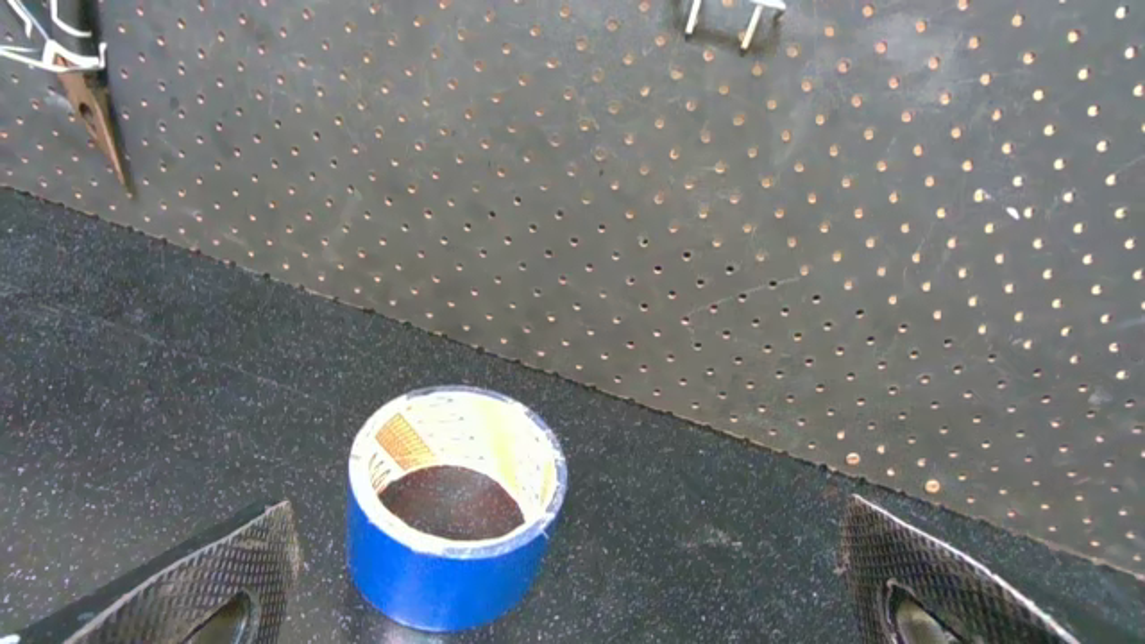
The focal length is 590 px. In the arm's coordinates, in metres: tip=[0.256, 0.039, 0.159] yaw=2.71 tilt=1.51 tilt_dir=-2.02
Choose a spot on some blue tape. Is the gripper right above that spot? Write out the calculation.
Blue tape: pixel (458, 487)
Spot straight below the gripper: below the picture
Offset right in the picture: about -0.020 m
Offset up in the picture: about 0.136 m
Picture right, in the arm's axes = (cos(yaw), sin(yaw)) = (cos(2.71), sin(2.71)) = (-0.908, 0.418)
Picture up, in the arm's axes = (-sin(yaw), cos(yaw)) = (-0.418, -0.908)
Move = offset right * picture right + offset up * picture up = -0.020 * (-0.908, 0.418) + 0.136 * (-0.418, -0.908) = (-0.039, -0.132) m
Target = tip + move = (0.256, 0.039) + (-0.039, -0.132) = (0.217, -0.093) m
Distance to move = sqrt((-0.039)^2 + (-0.132)^2) = 0.138 m
Lined up (within 0.02 m)? 0.138 >= 0.02, so no
